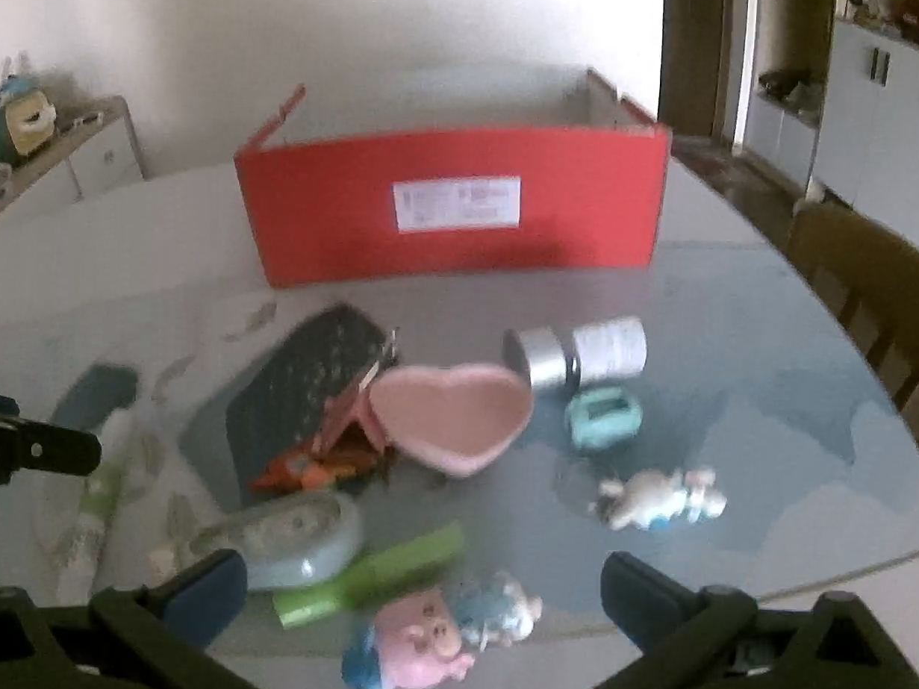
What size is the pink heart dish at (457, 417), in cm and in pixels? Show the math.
True size ≈ 6.5 cm
Opposite edges: (381, 423), (529, 419)
Apparent size = sqrt((529 - 381)^2 + (423 - 419)^2) = 148 px
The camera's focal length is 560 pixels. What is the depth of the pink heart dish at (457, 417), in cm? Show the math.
Distance from the camera = focal length * true size / apparent size = 560 * 6.5 / 148 = 24.6 cm
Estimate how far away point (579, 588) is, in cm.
20.9
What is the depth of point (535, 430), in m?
0.267
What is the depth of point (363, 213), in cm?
33.0
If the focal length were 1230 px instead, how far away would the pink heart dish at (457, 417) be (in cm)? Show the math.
Distance from the camera = focal length * true size / apparent size = 1230 * 6.5 / 148 = 54.0 cm
